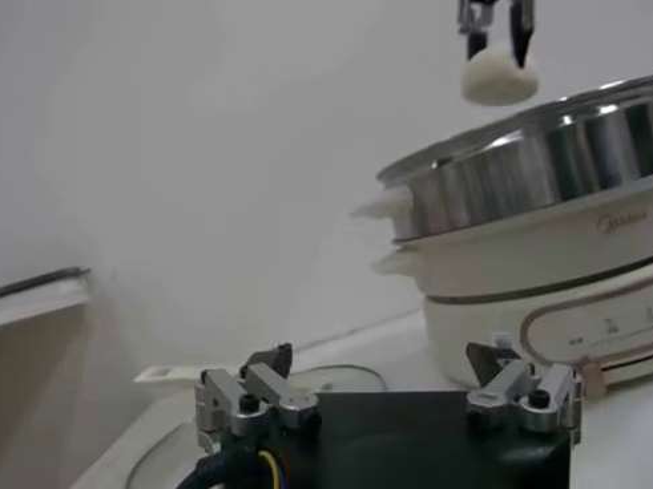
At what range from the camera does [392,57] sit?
758mm

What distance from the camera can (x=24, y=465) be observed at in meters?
0.799

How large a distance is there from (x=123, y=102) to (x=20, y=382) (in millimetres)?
514

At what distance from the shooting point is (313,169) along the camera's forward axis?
77.0 centimetres

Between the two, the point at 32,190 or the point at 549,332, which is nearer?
the point at 549,332

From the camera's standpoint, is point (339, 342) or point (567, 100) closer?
point (567, 100)

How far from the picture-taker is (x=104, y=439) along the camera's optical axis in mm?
799

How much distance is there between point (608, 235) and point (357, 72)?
55.6 centimetres

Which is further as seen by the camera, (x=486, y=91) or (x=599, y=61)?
(x=599, y=61)

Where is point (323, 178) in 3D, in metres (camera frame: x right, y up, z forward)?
(-0.003, 0.115, 0.771)

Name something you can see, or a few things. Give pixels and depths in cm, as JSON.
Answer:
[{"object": "held baozi", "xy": [500, 77], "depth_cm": 42.6}, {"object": "steamer", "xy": [553, 146], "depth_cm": 31.5}]

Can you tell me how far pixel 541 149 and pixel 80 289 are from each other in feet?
2.471

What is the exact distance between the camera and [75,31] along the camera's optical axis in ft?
2.432

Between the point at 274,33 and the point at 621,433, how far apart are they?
73.4 centimetres

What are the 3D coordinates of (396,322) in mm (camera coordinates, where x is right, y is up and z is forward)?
(124, -135, 754)

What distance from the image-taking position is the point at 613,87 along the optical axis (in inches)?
12.05

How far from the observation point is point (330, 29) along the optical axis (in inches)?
29.57

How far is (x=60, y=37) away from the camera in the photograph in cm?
74.2
